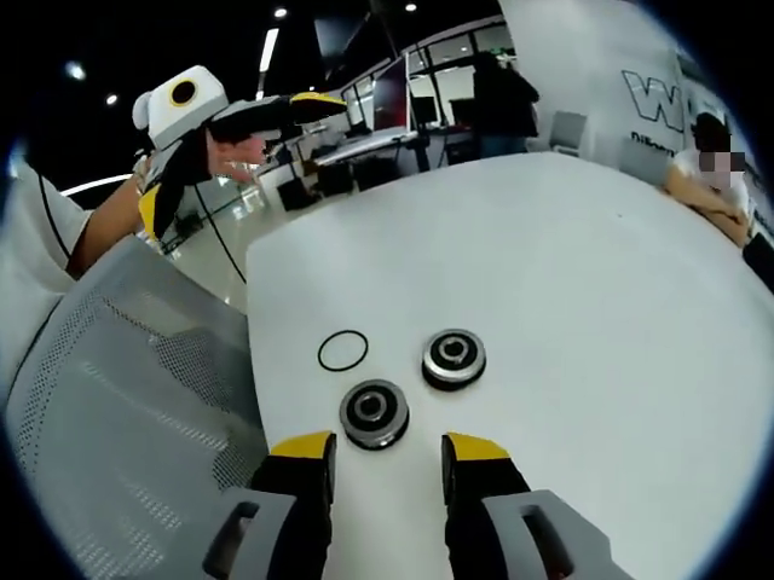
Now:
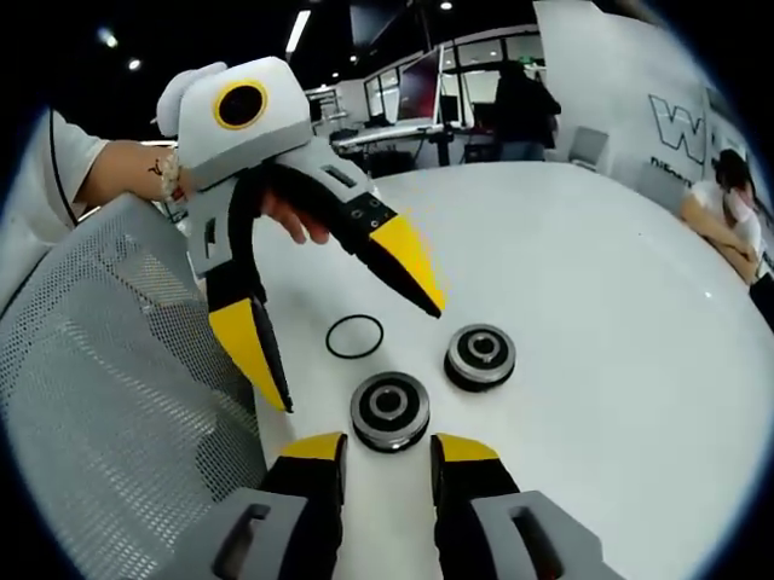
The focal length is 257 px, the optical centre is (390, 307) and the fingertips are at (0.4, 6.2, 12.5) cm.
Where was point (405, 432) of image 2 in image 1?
[388, 431]
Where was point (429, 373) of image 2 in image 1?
[409, 378]
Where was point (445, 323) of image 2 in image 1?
[423, 330]
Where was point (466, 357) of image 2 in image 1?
[438, 360]
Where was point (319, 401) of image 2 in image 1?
[315, 410]
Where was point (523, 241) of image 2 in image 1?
[498, 240]
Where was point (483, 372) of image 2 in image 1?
[454, 373]
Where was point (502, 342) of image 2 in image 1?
[471, 344]
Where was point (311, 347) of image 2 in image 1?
[306, 363]
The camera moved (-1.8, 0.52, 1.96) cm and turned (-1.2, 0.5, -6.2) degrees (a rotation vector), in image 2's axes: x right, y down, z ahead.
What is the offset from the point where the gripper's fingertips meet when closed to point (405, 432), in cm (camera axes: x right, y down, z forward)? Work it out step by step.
Match in image 1: (388, 431)
Lens distortion: too large to triangulate
Estimated depth ≈ 11.3 cm
Right of the camera ≈ 0.8 cm
Down from the camera ≈ 6.0 cm
Offset = (right, down, depth) - fingertips = (0.8, 6.0, 11.3) - (0.4, 6.2, 12.5) = (0.4, -0.2, -1.2) cm
If I closed now, would that point be between the fingertips? yes
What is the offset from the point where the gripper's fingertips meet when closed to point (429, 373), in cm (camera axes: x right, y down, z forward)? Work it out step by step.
Match in image 1: (409, 378)
Lens distortion: small
Corrected for the turn = (409, 378) rotated by (1.2, -0.5, 6.2) degrees = (399, 374)
Shift in x = 399 - 429 = -30 px
Pixels from centre = 399 - 390 = 9 px
Depth = (focal length · move right - pixels from centre · move ahead) / shift = (257 · (-1.8) - 9 · 1.96) / (-30) = (-462.6 - 17.64) / (-30) = -480.24 / (-30) = 16.0 cm
Right of the camera ≈ 2.6 cm
Down from the camera ≈ 4.3 cm
Offset = (right, down, depth) - fingertips = (2.6, 4.3, 16.0) - (0.4, 6.2, 12.5) = (2.2, -1.9, 3.5) cm
If I closed now, would that point be between the fingertips? no
